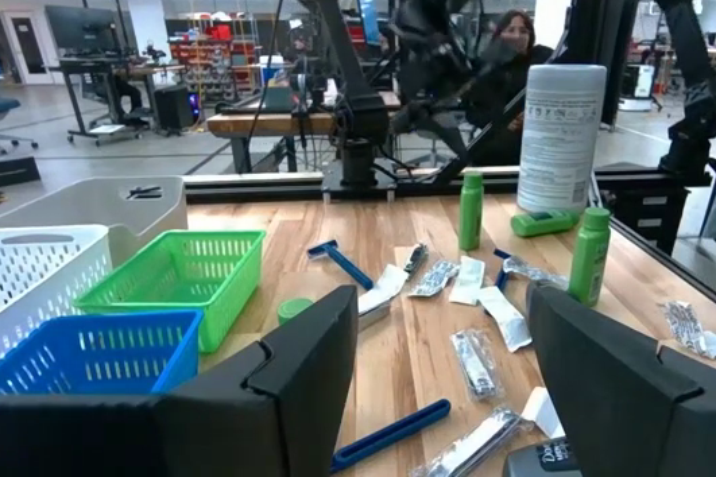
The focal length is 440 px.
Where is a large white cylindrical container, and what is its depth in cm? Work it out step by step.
Location: (565, 85)
Edges: (523, 134), (594, 141)
Size in pixels = √((594 - 523)² + (141 - 134)²) = 71 px
True size ≈ 10.5 cm
Distance = focal length × true size / size in pixels = 440 × 10.5 / 71 = 65.1 cm
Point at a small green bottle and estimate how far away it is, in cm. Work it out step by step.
Location: (592, 236)
Edges: (573, 253), (605, 259)
Size in pixels = √((605 - 573)² + (259 - 253)²) = 33 px
True size ≈ 2.9 cm
Distance = focal length × true size / size in pixels = 440 × 2.9 / 33 = 38.7 cm
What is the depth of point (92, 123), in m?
4.40
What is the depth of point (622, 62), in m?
0.69
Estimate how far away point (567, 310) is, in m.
0.09
